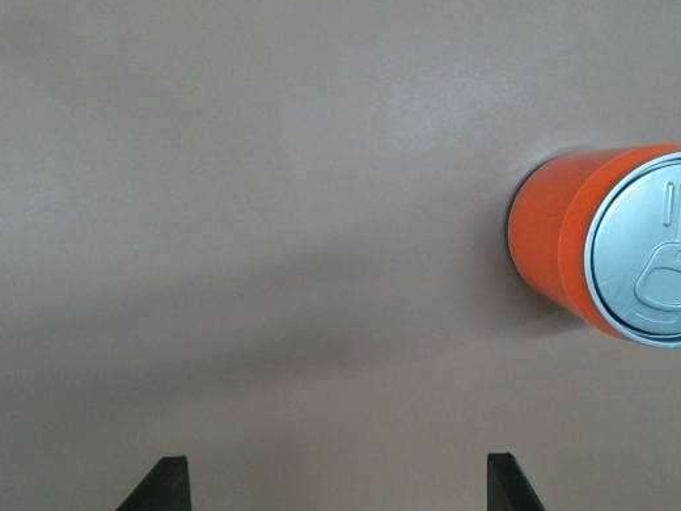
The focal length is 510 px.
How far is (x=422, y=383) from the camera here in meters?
0.640

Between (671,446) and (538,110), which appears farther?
(671,446)

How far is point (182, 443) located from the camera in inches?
26.42

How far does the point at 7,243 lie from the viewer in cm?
64.1

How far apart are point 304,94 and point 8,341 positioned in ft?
1.590

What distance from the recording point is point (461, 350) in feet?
2.069

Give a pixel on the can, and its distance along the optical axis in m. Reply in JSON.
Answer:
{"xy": [644, 241], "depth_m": 0.402}

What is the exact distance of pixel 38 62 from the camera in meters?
0.605

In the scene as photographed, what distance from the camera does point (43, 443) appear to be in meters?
0.682

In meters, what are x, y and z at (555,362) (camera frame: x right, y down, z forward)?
(0.276, 0.137, 0.626)

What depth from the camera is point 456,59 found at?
57.6 centimetres

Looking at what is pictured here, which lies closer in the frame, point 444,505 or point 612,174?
point 612,174

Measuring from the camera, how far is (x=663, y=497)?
645mm

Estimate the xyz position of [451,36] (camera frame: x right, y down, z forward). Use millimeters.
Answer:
(125, -247, 572)

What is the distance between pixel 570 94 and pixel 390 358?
1.245 ft

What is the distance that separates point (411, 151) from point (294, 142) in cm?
13.8

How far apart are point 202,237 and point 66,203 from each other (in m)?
0.167
